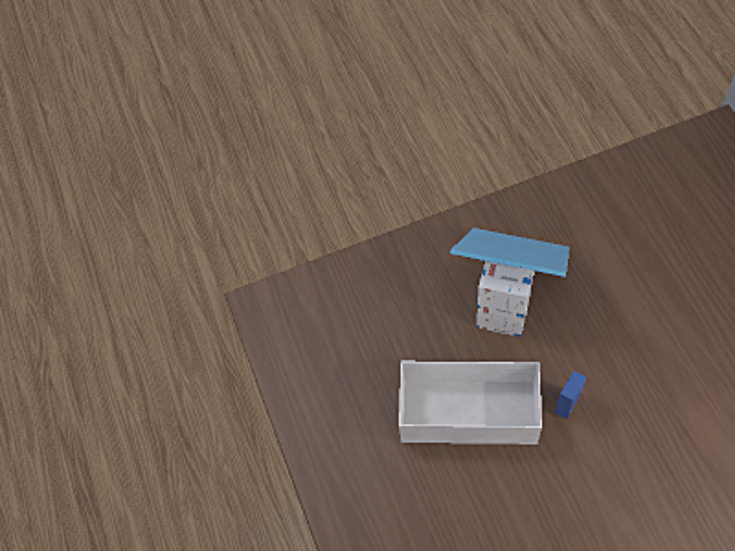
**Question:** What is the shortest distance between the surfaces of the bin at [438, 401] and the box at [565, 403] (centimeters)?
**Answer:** 2.2

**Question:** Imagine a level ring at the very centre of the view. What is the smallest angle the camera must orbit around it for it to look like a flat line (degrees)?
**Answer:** 60

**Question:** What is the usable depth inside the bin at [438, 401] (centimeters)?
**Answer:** 5.8

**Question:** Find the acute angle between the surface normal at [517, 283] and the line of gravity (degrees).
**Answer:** 1

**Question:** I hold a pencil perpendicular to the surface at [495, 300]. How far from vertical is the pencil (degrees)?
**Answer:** 89

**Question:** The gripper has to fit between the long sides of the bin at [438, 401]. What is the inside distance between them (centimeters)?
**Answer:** 7.7

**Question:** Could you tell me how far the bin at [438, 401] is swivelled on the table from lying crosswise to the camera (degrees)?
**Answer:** 3

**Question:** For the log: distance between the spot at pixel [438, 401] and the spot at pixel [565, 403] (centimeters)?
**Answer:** 15.5

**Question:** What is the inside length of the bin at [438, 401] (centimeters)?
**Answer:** 15.8

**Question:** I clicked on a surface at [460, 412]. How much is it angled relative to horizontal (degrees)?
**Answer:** 0

